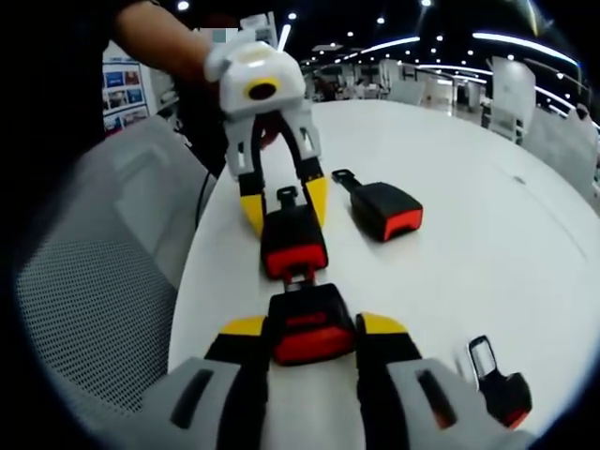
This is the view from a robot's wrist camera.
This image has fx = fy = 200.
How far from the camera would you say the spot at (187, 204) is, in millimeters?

around 270mm

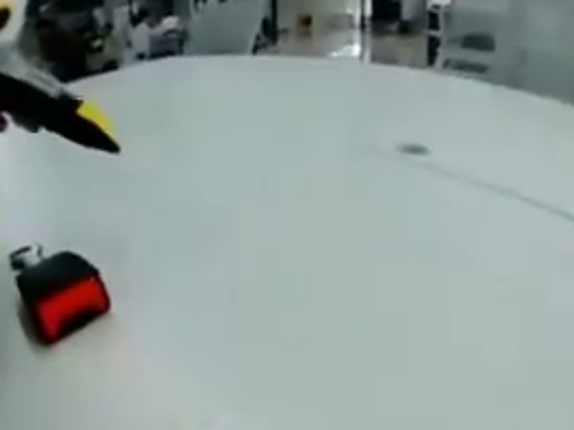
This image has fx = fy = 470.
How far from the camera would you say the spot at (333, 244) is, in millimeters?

around 332mm

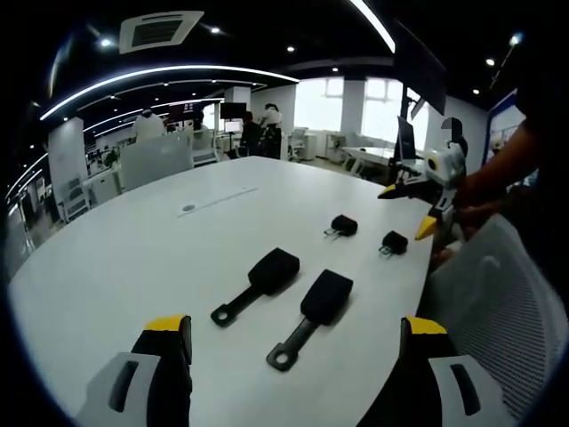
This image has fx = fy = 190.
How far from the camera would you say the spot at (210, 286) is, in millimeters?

around 265mm

